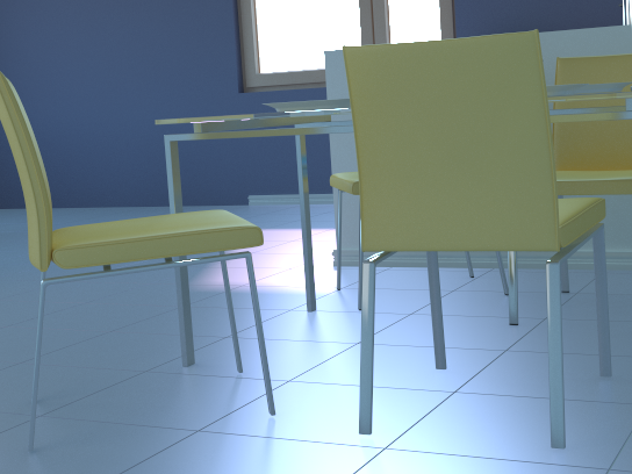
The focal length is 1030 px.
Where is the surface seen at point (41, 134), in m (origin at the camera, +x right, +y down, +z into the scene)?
(-1.92, -0.72, 7.32)

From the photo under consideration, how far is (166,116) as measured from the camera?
22.3 feet

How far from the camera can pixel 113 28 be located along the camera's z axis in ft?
22.7

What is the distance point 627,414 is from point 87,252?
104 cm

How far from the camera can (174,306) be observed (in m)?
3.29

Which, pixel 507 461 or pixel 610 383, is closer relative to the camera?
pixel 507 461

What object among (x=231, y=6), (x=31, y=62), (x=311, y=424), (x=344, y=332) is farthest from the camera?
(x=31, y=62)

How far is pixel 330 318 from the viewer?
2.92m

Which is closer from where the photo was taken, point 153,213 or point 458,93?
point 458,93

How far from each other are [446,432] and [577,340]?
73 cm

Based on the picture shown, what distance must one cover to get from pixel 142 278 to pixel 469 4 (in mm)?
2799

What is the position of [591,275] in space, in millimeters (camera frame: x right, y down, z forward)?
(894, 126, 3301)

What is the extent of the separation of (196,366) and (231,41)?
431 centimetres

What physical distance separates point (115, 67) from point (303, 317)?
4.40m

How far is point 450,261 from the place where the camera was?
3650 mm

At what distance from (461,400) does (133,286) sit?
1932 mm

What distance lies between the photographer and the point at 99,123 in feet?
23.2

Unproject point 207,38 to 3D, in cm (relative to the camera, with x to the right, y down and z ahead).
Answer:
(-69, -126, 658)

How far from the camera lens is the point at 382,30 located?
6057mm

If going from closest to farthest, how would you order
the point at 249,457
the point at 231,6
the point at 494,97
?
the point at 494,97 → the point at 249,457 → the point at 231,6

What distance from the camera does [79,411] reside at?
7.13ft

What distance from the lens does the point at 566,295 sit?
301 cm
